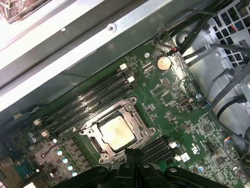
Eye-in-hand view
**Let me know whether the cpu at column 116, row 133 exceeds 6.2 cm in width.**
No

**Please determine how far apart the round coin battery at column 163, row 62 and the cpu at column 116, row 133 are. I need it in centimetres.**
Close to 12.7 cm.

